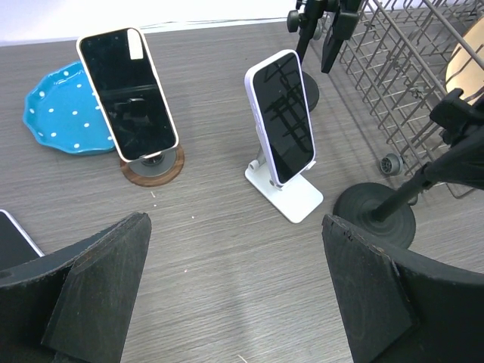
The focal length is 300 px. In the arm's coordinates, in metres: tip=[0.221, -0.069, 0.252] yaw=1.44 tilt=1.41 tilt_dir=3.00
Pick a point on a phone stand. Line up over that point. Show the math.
Phone stand: at (155, 172)
Spot straight below the gripper: (224, 300)
Error right in the image ~ -0.103 m
Error up in the image ~ 0.171 m
Image right, in the arm's axes = (cos(yaw), sin(yaw)) = (cos(1.44), sin(1.44)) = (0.130, 0.991)
Image up, in the arm's axes = (-sin(yaw), cos(yaw)) = (-0.991, 0.130)
Move = error right * image right + error up * image up = -0.103 * (0.130, 0.991) + 0.171 * (-0.991, 0.130) = (-0.183, -0.080) m
Goal = tip + move = (0.221, -0.069) + (-0.183, -0.080) = (0.038, -0.149) m
Length of the move = sqrt((-0.183)**2 + (-0.080)**2) = 0.200 m
Lined up before moving (within 0.02 m)? 0.200 >= 0.02, so no
